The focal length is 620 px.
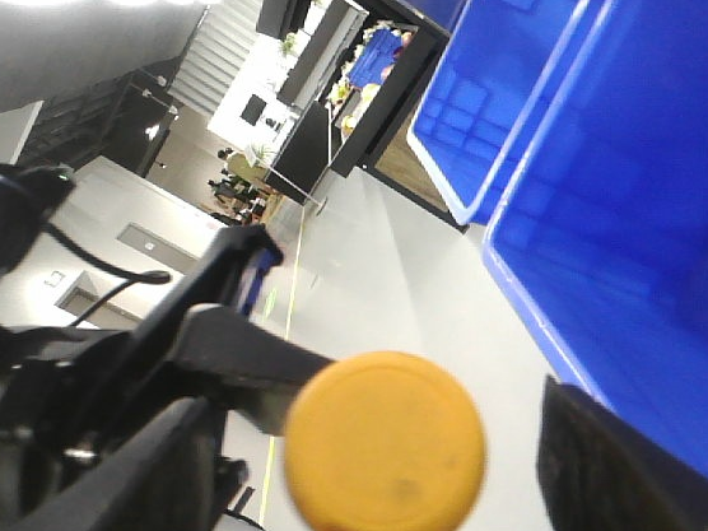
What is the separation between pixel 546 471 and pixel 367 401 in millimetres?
35

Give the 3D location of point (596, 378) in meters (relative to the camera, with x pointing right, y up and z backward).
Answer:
(0.113, -0.053, -0.289)

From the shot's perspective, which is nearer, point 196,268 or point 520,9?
point 196,268

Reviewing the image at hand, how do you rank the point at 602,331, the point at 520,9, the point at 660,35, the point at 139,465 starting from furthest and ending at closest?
the point at 520,9 > the point at 660,35 > the point at 602,331 > the point at 139,465

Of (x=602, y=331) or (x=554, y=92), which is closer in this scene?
(x=602, y=331)

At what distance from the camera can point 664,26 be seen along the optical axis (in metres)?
0.41

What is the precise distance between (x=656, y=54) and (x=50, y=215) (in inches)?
15.47

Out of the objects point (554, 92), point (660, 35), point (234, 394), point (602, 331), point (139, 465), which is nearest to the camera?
point (139, 465)

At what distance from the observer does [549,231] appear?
45.6 centimetres

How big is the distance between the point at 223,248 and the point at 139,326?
33mm

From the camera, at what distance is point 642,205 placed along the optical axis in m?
0.45

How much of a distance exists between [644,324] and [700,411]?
11.9cm

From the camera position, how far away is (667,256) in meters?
0.47

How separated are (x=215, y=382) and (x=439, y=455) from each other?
0.09 meters

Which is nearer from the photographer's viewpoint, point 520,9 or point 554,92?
point 554,92

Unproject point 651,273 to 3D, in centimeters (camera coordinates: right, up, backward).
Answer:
(22.7, -0.6, -47.2)

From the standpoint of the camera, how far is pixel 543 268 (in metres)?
0.44

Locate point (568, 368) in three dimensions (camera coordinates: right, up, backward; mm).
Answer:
(105, -50, -303)

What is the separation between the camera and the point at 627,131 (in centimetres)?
43.3

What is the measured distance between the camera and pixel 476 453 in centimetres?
11.4

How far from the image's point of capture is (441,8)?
85.8 centimetres

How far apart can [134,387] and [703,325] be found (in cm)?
40.5

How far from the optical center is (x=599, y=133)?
432 millimetres
